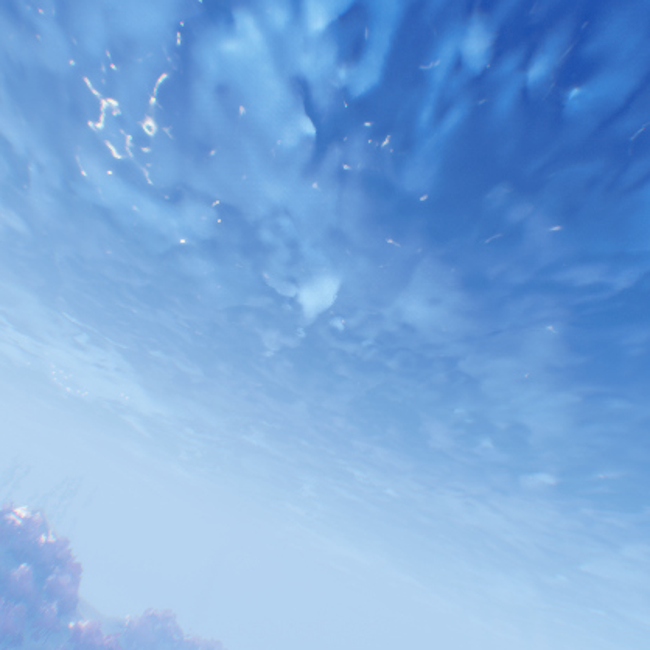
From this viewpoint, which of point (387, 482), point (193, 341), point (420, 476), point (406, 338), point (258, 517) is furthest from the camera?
point (258, 517)

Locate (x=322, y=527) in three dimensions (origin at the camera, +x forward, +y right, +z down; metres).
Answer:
(47.58, -0.14, 19.06)

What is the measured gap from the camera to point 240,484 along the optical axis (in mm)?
44877

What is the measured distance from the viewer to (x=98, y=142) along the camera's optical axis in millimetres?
13047

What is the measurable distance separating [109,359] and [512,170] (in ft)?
83.6

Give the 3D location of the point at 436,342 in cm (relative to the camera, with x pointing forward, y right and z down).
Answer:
(1484, 335, 52)

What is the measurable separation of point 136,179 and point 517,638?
2702 inches

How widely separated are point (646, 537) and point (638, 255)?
17.0 m

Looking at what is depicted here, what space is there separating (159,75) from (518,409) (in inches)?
551

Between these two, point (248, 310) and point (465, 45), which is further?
point (248, 310)

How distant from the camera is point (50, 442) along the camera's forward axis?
71355 millimetres

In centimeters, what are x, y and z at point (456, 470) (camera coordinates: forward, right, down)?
(2275, 602, 660)

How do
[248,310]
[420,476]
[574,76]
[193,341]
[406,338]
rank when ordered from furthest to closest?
[420,476], [193,341], [248,310], [406,338], [574,76]

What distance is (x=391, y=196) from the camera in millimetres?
10797

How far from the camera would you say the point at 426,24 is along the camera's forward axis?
7.61m

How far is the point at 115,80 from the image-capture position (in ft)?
36.2

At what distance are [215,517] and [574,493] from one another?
6148 cm

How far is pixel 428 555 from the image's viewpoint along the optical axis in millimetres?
40298

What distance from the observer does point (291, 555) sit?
253ft

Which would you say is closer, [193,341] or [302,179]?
[302,179]

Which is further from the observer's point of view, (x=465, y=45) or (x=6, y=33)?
(x=6, y=33)

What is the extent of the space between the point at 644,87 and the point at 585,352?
7164mm

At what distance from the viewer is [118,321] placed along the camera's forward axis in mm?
23106
